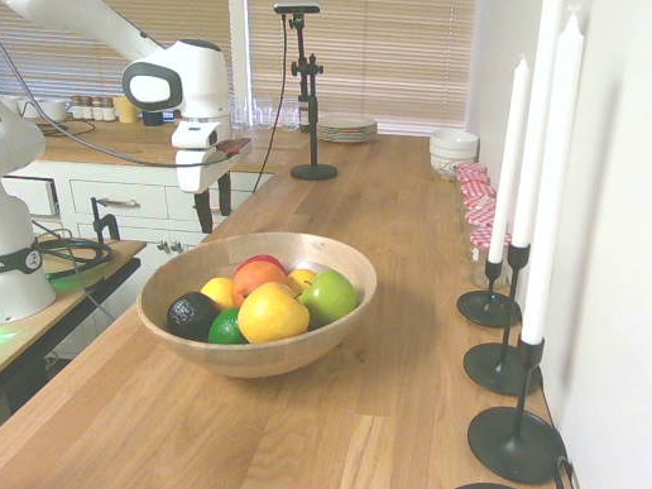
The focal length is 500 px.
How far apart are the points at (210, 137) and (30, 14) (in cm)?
34.7
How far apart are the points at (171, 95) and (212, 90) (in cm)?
6.9
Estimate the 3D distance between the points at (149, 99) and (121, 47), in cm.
17.3
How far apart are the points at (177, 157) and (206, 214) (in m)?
0.128
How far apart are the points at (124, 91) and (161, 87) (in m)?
0.072
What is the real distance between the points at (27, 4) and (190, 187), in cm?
38.9
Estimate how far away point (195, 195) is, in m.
0.910
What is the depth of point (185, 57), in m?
0.850
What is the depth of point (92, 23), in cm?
90.0
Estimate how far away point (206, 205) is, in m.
0.920
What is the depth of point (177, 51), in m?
0.852
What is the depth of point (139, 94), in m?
0.856
